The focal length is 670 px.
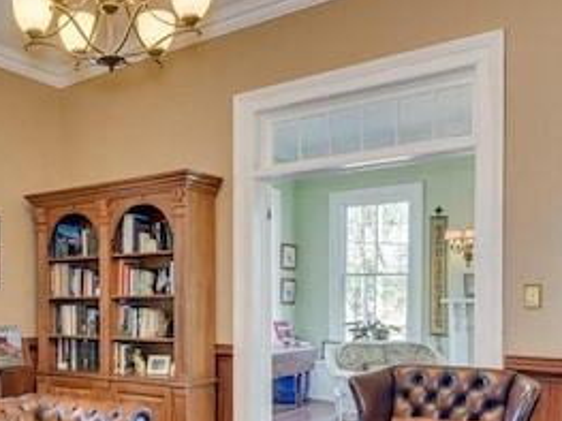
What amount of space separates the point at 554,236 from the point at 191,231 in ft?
7.48

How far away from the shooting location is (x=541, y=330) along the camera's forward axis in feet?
13.8

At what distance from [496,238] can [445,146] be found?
2.18 ft

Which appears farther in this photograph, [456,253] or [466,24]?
[456,253]

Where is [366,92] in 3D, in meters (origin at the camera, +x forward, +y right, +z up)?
(4.96, 0.53, 0.77)

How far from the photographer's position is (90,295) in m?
5.40

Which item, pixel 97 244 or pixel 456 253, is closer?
pixel 97 244

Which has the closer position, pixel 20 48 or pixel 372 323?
pixel 20 48

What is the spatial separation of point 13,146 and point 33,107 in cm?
45

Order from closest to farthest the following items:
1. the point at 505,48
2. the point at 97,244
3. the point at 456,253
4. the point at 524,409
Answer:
the point at 524,409, the point at 505,48, the point at 97,244, the point at 456,253

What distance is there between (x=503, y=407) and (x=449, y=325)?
514 centimetres

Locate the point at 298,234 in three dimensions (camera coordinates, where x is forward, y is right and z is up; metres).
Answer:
(9.33, 0.18, -0.33)

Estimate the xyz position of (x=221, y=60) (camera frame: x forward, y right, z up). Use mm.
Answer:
(5442, -496, 1142)

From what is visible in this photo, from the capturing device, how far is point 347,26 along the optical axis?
4979 millimetres

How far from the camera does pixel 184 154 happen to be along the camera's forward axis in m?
5.51

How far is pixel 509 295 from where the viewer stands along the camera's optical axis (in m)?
4.31

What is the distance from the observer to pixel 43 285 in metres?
5.56

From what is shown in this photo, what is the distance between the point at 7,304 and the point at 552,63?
4211 millimetres

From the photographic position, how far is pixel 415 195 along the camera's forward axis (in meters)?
8.75

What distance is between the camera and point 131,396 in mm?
5002

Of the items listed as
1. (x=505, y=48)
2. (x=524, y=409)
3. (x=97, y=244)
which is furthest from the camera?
(x=97, y=244)

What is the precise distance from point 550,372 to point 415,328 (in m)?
4.39

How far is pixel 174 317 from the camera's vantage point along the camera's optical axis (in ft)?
16.4
